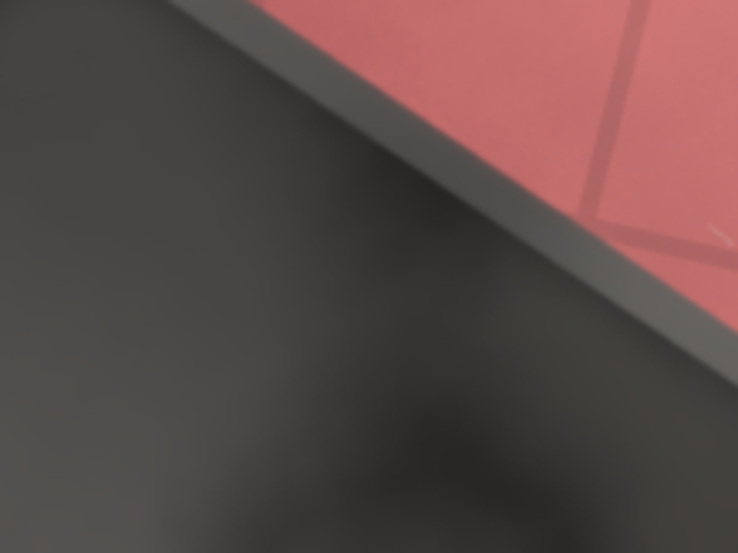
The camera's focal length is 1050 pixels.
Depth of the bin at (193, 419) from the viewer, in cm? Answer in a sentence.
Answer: Along the camera's viewing axis, the bin at (193, 419) is 16 centimeters out.
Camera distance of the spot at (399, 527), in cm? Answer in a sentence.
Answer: The camera is separated from the spot at (399, 527) by 16 centimeters.
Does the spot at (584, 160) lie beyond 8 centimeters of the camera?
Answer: Yep.
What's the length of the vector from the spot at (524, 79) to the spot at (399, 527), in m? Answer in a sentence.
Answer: The segment joining the spot at (524, 79) and the spot at (399, 527) has a length of 0.07 meters.
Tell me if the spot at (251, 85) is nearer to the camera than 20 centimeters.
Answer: Yep.
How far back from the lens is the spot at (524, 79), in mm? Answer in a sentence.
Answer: Measured from the camera, the spot at (524, 79) is 155 millimeters away.
